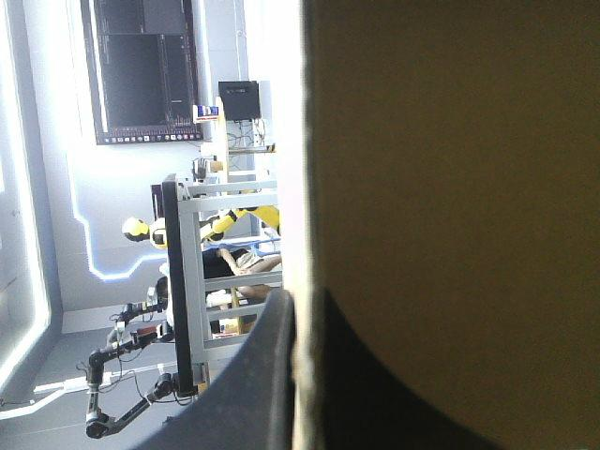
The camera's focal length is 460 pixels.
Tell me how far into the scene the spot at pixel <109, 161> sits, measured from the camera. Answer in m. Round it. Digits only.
5.6

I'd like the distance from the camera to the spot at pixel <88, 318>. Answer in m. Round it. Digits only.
5.7

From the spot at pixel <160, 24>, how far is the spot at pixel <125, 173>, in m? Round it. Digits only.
1.9

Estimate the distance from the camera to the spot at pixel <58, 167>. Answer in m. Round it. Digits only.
5.5

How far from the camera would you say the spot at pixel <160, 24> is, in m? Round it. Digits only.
5.7

